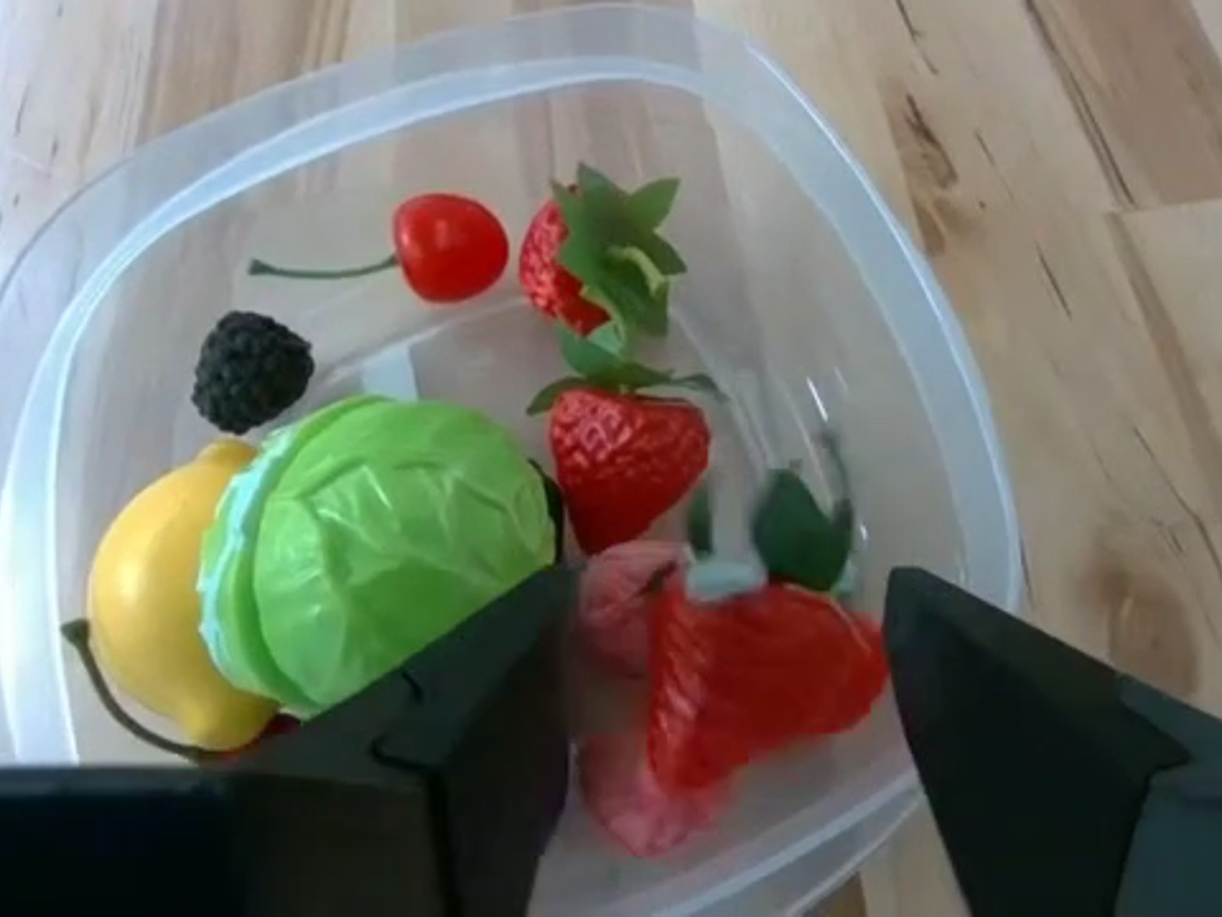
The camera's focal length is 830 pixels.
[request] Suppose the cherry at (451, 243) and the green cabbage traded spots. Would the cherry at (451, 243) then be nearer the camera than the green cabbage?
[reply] yes
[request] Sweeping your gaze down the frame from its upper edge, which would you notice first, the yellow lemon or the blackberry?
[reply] the blackberry
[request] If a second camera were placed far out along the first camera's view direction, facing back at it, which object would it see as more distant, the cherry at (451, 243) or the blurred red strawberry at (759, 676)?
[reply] the blurred red strawberry
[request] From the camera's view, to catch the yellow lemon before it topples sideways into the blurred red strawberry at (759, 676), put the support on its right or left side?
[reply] right
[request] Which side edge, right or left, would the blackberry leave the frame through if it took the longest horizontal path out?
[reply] right
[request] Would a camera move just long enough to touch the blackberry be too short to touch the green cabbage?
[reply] no
